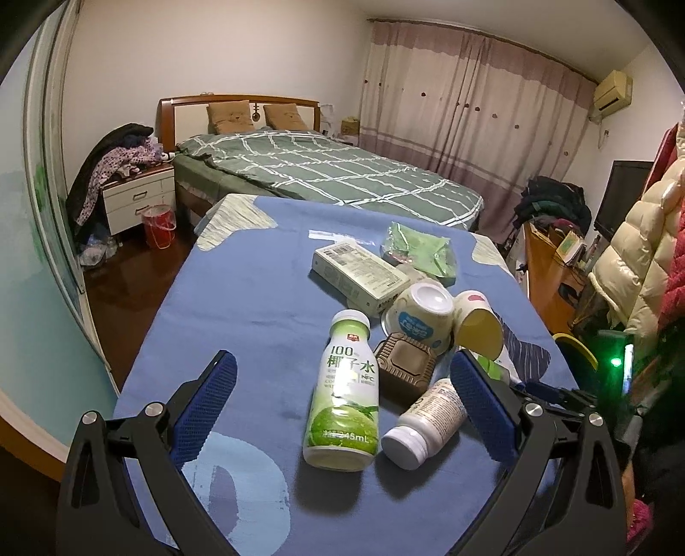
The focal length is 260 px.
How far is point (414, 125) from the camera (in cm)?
274.5
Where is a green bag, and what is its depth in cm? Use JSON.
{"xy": [417, 252], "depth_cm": 44.0}
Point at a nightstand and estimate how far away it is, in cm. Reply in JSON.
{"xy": [136, 201], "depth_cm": 137.8}
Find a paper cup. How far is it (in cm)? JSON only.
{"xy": [477, 325], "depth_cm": 26.0}
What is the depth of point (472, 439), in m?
0.205
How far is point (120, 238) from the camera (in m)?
1.443
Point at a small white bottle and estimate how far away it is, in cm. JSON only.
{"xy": [424, 423], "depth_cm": 17.4}
